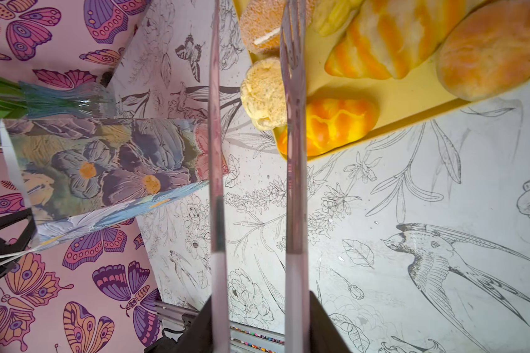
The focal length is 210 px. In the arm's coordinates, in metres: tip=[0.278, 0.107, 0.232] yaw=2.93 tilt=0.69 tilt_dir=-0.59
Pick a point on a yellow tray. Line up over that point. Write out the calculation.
Yellow tray: pixel (413, 99)
Going straight down, the gripper lands at: (371, 193)
Offset right in the picture ≈ 0.030 m
Offset up in the picture ≈ 0.103 m
Picture right, in the arm's axes = (cos(yaw), sin(yaw)) = (cos(2.93), sin(2.93)) = (-0.978, 0.210)
Picture up, in the arm's axes = (-sin(yaw), cos(yaw)) = (-0.210, -0.978)
Move = offset right × picture right + offset up × picture up = 0.030 × (-0.978, 0.210) + 0.103 × (-0.210, -0.978) = (-0.051, -0.094) m
Goal = tip + move = (0.278, 0.107) + (-0.051, -0.094) = (0.227, 0.013) m
Length of the move = √((-0.051)² + (-0.094)²) = 0.107 m
Lined up before moving (within 0.02 m)? 0.107 ≥ 0.02, so no
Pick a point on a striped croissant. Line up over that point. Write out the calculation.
Striped croissant: pixel (396, 31)
Going straight down, the gripper lands at: (371, 193)
Offset right in the picture ≈ 0.015 m
Offset up in the picture ≈ 0.150 m
Picture right, in the arm's axes = (cos(yaw), sin(yaw)) = (cos(2.93), sin(2.93)) = (-0.978, 0.210)
Picture up, in the arm's axes = (-sin(yaw), cos(yaw)) = (-0.210, -0.978)
Move = offset right × picture right + offset up × picture up = 0.015 × (-0.978, 0.210) + 0.150 × (-0.210, -0.978) = (-0.046, -0.144) m
Goal = tip + move = (0.278, 0.107) + (-0.046, -0.144) = (0.232, -0.037) m
Length of the move = √((-0.046)² + (-0.144)²) = 0.151 m
Lined up before moving (within 0.02 m)? 0.151 ≥ 0.02, so no
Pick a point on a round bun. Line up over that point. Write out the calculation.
Round bun: pixel (263, 89)
Going straight down, the gripper lands at: (371, 193)
Offset right in the picture ≈ -0.126 m
Offset up in the picture ≈ 0.120 m
Picture right, in the arm's axes = (cos(yaw), sin(yaw)) = (cos(2.93), sin(2.93)) = (-0.978, 0.210)
Picture up, in the arm's axes = (-sin(yaw), cos(yaw)) = (-0.210, -0.978)
Move = offset right × picture right + offset up × picture up = -0.126 × (-0.978, 0.210) + 0.120 × (-0.210, -0.978) = (0.098, -0.144) m
Goal = tip + move = (0.278, 0.107) + (0.098, -0.144) = (0.376, -0.037) m
Length of the move = √(0.098² + (-0.144)²) = 0.174 m
Lined up before moving (within 0.02 m)? 0.174 ≥ 0.02, so no
